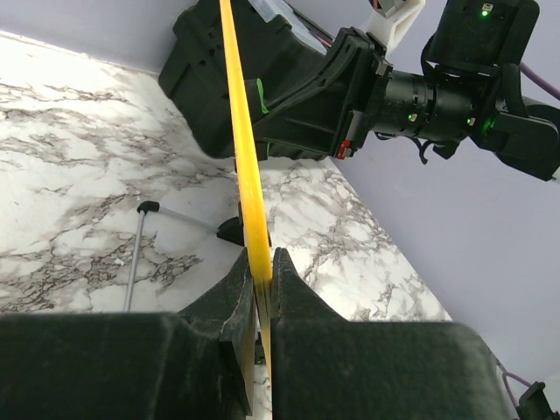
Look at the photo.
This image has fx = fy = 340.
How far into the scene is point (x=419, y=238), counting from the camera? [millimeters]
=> Point (x=419, y=238) has a depth from the camera of 812mm.
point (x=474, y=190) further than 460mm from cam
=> yes
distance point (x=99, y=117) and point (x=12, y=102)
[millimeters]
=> A string stretched from point (x=99, y=117) to point (x=12, y=102) would measure 85mm.
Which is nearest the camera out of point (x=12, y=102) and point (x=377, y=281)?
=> When point (x=12, y=102) and point (x=377, y=281) are compared by distance to the camera, the closer is point (x=12, y=102).
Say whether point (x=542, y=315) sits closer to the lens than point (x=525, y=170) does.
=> no
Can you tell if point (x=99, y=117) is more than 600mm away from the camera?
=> no
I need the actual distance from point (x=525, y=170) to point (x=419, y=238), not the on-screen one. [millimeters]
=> Taking depth into account, point (x=525, y=170) and point (x=419, y=238) are 528mm apart.
